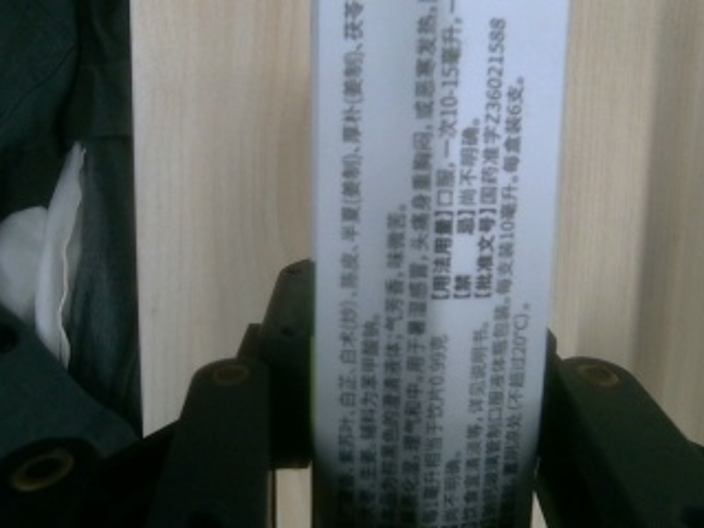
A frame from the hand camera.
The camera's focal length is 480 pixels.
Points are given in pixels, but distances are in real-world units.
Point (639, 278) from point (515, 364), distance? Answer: 13.6 cm
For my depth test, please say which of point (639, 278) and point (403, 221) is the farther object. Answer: point (639, 278)
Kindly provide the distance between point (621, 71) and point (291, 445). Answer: 16.2 cm
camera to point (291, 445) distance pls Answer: 7.8 cm
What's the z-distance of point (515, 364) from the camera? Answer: 6.8 cm
